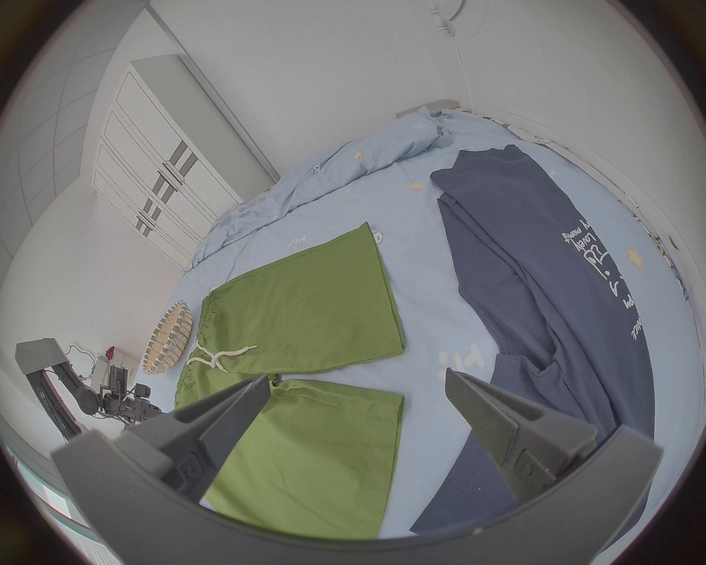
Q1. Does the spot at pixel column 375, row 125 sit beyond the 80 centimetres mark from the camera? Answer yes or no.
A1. Yes.

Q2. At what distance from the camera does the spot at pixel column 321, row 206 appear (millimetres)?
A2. 566 millimetres.

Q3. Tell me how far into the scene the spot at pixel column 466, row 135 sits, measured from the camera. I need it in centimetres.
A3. 46.2 centimetres.

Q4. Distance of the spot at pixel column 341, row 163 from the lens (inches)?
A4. 23.1 inches.

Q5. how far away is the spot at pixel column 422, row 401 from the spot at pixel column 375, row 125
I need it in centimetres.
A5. 164.6 centimetres.

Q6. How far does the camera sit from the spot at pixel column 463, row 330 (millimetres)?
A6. 194 millimetres.

